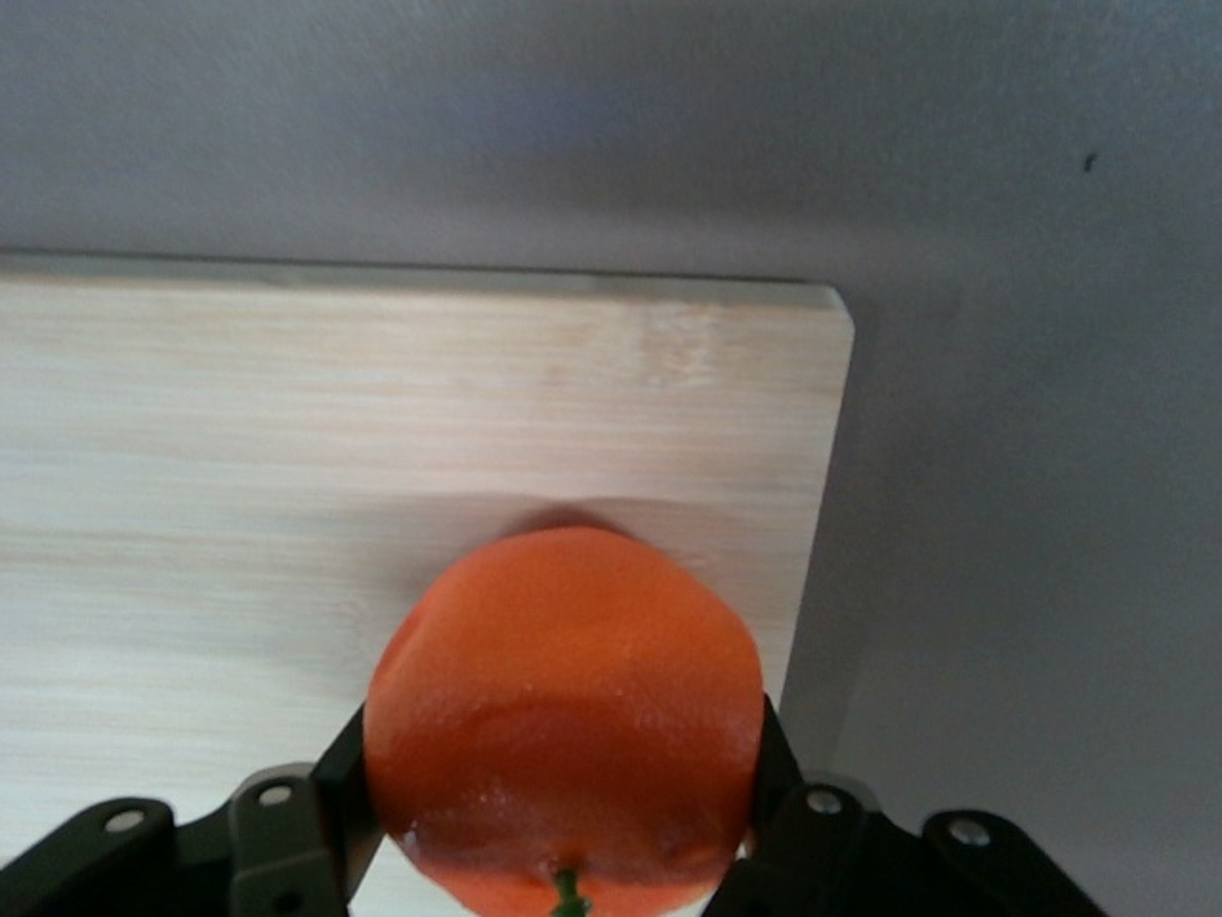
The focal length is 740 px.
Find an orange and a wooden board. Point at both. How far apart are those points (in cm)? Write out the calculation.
Orange: pixel (566, 705), depth: about 11.4 cm
Wooden board: pixel (252, 457), depth: about 14.9 cm
Offset across the image: about 7.6 cm
Depth offset = 14.9 - 11.4 = 3.5 cm
Total distance = sqrt(offset across the image^2 + depth offset^2) = sqrt(7.6^2 + 3.5^2) = 8.4 cm
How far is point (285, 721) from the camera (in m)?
0.191
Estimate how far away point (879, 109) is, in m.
0.126
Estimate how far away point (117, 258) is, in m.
0.142
